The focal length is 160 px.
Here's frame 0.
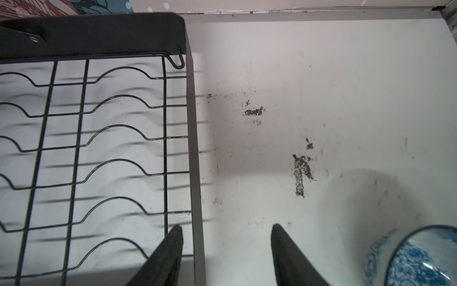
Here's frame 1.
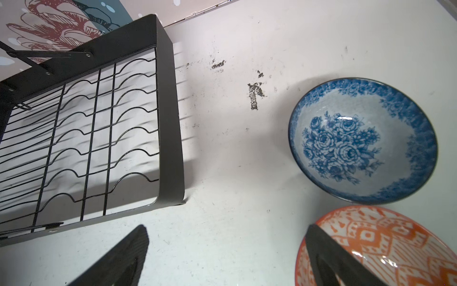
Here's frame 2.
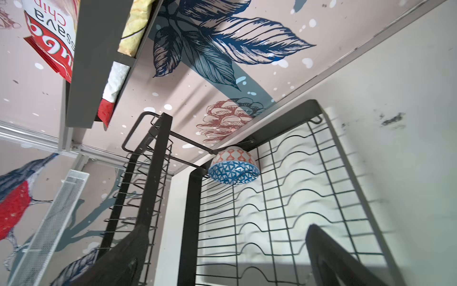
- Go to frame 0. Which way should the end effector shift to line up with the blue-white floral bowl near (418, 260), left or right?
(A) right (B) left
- A
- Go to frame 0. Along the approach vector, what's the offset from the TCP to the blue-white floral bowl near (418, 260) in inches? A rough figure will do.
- 1 inch
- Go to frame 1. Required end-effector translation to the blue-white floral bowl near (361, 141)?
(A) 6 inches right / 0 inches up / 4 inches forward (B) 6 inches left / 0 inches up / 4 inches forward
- A
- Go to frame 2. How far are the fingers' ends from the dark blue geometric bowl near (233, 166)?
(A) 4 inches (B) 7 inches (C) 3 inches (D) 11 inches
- D
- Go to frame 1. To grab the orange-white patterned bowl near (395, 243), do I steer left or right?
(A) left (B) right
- B
